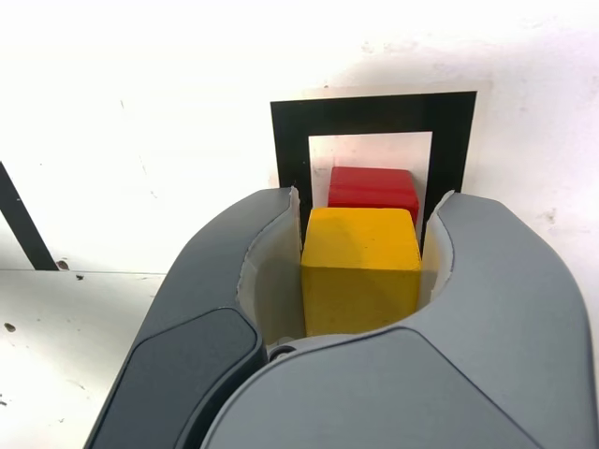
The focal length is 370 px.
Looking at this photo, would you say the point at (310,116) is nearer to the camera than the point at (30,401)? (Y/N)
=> Y.
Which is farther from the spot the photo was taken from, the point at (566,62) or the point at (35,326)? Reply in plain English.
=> The point at (35,326) is further.
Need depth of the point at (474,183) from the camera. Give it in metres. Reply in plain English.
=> Maybe 0.190 m.
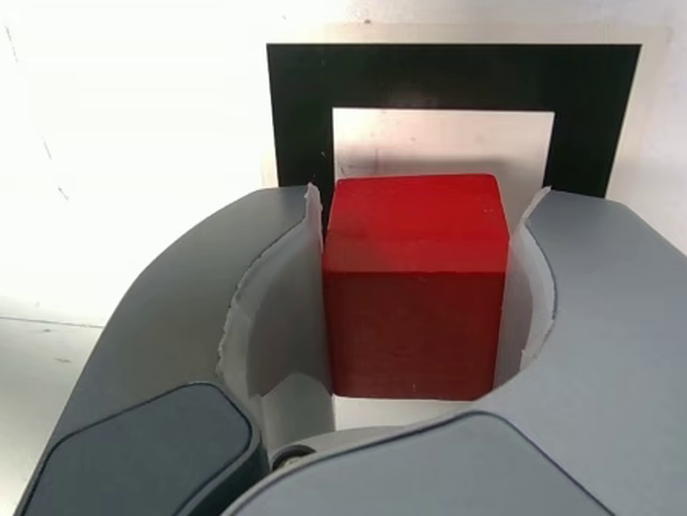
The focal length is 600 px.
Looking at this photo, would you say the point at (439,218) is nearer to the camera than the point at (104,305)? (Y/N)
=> Y.
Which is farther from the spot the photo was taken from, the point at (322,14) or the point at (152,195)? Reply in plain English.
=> The point at (152,195) is further.
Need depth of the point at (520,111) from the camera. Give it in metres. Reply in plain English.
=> Maybe 0.165 m.
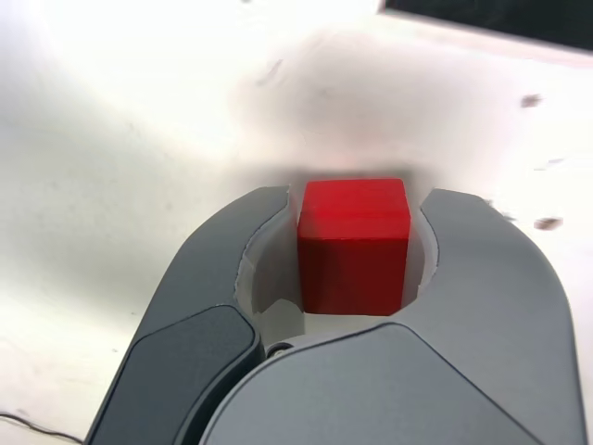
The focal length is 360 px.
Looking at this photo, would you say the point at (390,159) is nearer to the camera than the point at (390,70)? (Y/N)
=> N.
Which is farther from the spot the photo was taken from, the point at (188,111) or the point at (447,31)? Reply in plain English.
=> The point at (188,111) is further.
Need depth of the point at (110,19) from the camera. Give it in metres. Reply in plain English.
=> Maybe 0.150 m.
